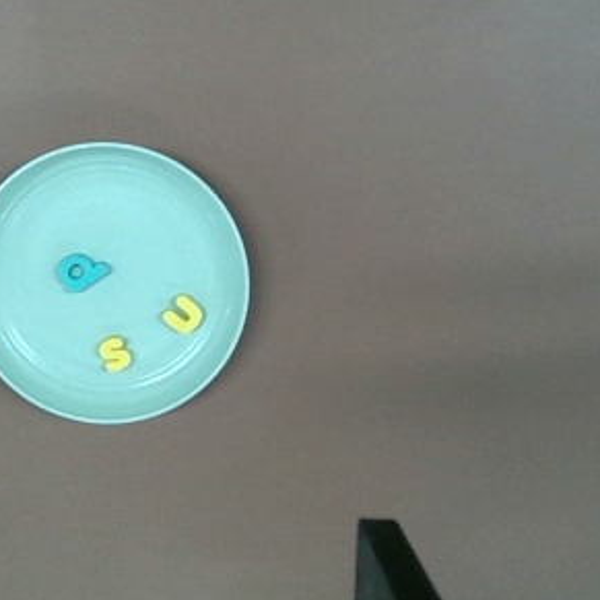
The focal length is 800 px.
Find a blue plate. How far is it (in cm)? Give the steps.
Position in the image: (106, 275)
Opposite edges: (106, 143), (106, 423)
Apparent size = 423 − 143 = 280 px
Real size ≈ 20.0 cm
Distance = focal length × real size / apparent size = 800 × 20.0 / 280 = 57.1 cm
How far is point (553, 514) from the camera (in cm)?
60.1
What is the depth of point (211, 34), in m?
0.547
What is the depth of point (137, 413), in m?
0.574
